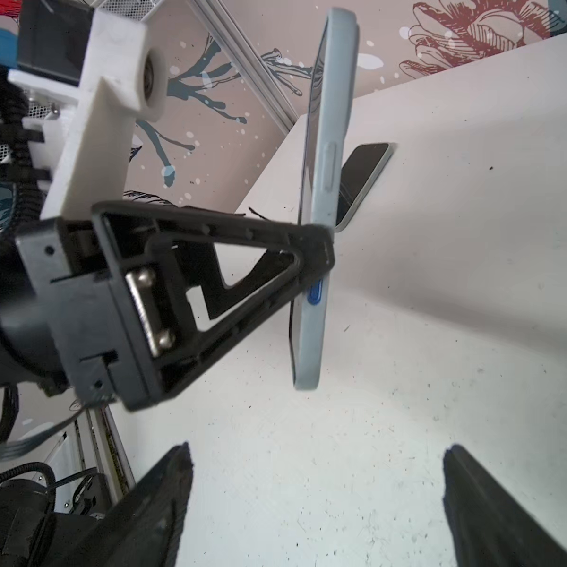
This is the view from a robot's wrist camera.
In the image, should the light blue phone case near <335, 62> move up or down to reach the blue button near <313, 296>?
Down
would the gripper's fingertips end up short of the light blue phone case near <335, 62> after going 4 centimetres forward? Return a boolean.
True
